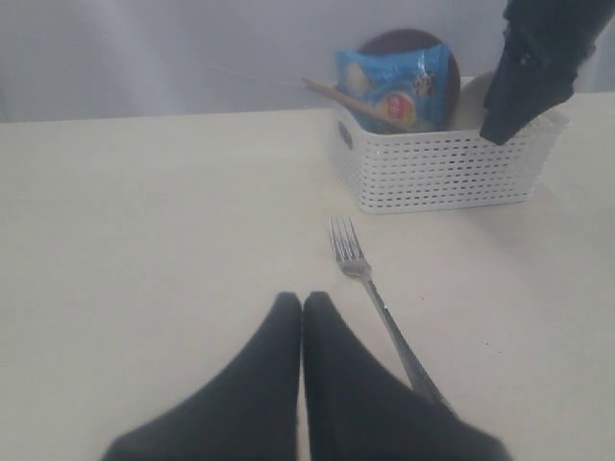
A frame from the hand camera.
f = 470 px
Between point 162,338 and point 142,239, how much farther out is the latter? (in millimetres) Number only.
90

Which lies at the greater depth: point 281,41 or point 418,365?
point 281,41

Looking at this photo, what's the depth of point 267,276? (in millimetres) Number only.
388

What distance is point 346,222 from the camera at? (in millimetres) Number only.
456

please estimate depth for point 163,388
(in millimetres) Number only.
299

Find the distance between point 162,338 and point 281,41. (in millimetres) Number only.
527

Give an estimate of the distance between point 418,365 and point 267,276. (in millimetres) Number only.
137

